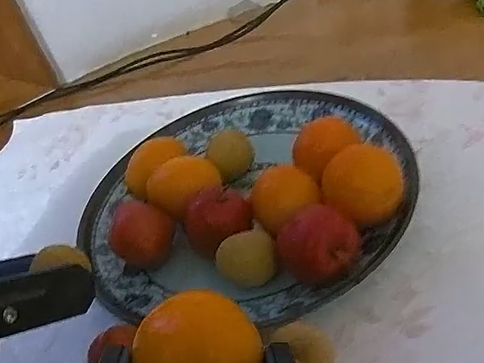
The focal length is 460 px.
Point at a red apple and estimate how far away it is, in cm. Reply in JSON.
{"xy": [139, 237], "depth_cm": 20.6}
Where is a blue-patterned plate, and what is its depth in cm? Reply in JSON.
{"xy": [271, 116], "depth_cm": 27.6}
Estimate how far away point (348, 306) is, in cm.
17.8
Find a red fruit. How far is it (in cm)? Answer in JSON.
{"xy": [320, 240], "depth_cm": 16.4}
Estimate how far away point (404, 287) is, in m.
0.174
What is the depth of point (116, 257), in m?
0.233
